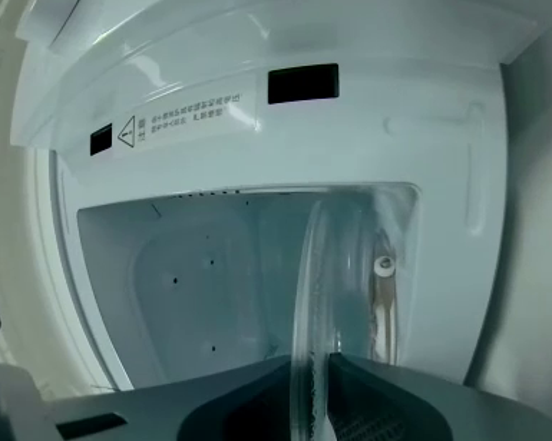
> Work out how far the spot at x=273, y=317 is from the camera's viewpoint. Tell me briefly.
Maybe 346 millimeters.
> Range to the spot at x=131, y=255? Tell me briefly.
About 152 millimeters from the camera.
> Which object lies further away from the lens, the spot at x=389, y=440 or the spot at x=179, y=287? Tell me briefly.
The spot at x=179, y=287 is further.
> How far off is the spot at x=152, y=129 from whoever took this picture? Tell me briefly.
Depth: 79 millimeters.
> The spot at x=172, y=92: less than 58 millimeters from camera? Reply YES or NO.
NO.
> How far back from the lens is the spot at x=485, y=305? Tell me briefly.
It's 49 millimeters away.
> In three-dimensional space, how far apart are the spot at x=179, y=287 and the spot at x=485, y=305? Tell me briefly.
235 millimeters or so.
